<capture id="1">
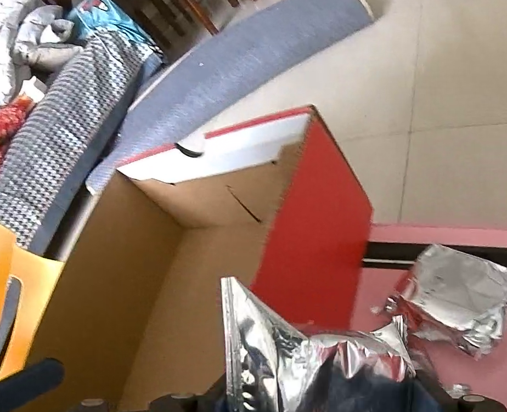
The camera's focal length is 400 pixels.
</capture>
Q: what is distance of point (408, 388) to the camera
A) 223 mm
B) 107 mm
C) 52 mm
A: B) 107 mm
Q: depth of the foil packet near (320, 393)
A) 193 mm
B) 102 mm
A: B) 102 mm
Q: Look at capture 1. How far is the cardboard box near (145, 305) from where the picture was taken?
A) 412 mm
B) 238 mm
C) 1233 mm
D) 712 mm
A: A) 412 mm
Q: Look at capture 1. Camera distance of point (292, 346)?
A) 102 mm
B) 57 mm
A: A) 102 mm
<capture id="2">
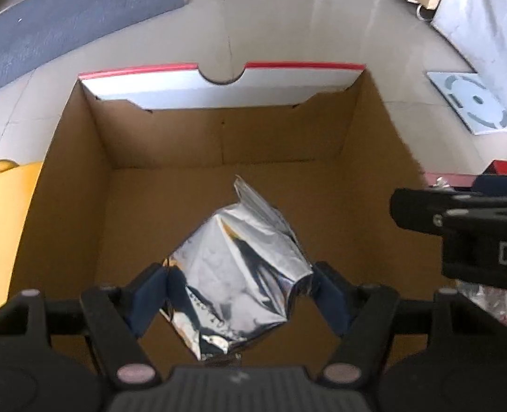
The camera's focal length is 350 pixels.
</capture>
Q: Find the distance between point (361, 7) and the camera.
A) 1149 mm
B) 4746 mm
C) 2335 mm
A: A) 1149 mm
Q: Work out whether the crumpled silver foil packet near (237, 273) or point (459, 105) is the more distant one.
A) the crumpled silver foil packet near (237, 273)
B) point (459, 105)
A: B) point (459, 105)
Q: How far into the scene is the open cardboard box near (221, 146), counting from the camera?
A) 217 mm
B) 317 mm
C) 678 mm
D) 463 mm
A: B) 317 mm
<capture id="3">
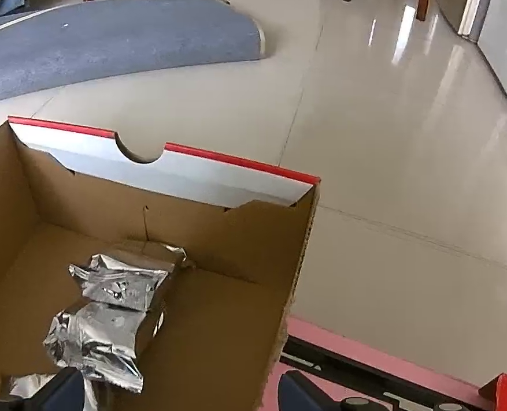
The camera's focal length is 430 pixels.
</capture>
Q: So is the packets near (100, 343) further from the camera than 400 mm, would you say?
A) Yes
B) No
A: B) No
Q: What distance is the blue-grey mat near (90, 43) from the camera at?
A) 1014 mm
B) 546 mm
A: A) 1014 mm
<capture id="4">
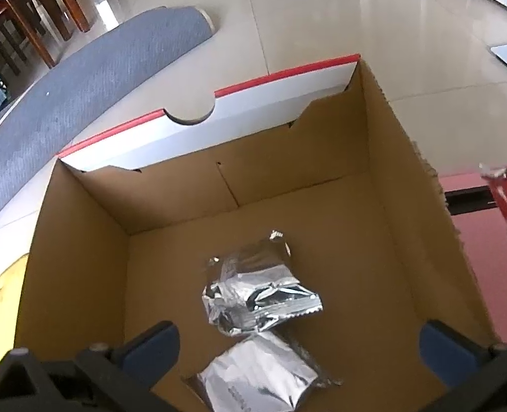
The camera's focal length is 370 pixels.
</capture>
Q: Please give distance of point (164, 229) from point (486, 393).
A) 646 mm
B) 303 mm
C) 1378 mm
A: B) 303 mm
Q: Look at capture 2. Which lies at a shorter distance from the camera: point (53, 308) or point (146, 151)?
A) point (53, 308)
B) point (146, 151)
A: A) point (53, 308)
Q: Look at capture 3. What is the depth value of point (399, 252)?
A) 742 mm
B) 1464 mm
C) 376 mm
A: A) 742 mm
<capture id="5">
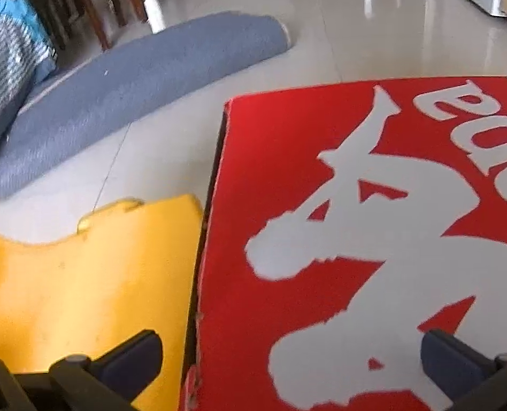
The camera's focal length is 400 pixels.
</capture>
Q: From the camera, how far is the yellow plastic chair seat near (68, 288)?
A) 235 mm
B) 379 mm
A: B) 379 mm
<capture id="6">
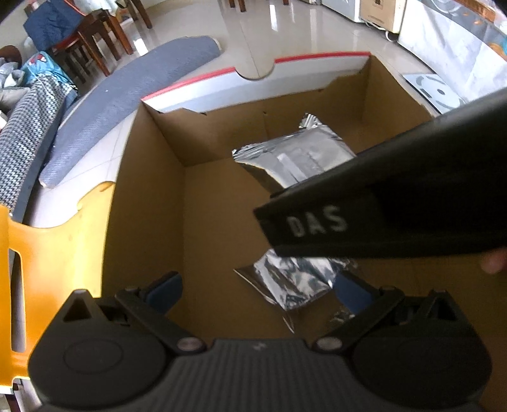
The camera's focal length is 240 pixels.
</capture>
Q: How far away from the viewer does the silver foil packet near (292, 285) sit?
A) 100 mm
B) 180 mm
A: B) 180 mm
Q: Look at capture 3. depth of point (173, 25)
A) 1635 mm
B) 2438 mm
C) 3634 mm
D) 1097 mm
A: D) 1097 mm
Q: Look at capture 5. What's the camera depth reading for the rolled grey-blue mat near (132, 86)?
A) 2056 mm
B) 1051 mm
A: B) 1051 mm
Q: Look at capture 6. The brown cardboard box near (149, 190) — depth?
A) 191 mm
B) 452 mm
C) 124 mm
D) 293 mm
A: A) 191 mm
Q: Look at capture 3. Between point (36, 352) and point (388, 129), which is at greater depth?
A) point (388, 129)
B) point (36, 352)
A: A) point (388, 129)
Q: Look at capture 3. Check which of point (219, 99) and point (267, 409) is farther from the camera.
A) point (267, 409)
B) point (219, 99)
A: B) point (219, 99)
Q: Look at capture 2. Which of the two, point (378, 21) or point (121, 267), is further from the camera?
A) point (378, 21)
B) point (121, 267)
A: A) point (378, 21)
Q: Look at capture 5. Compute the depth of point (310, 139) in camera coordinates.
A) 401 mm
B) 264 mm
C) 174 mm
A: B) 264 mm
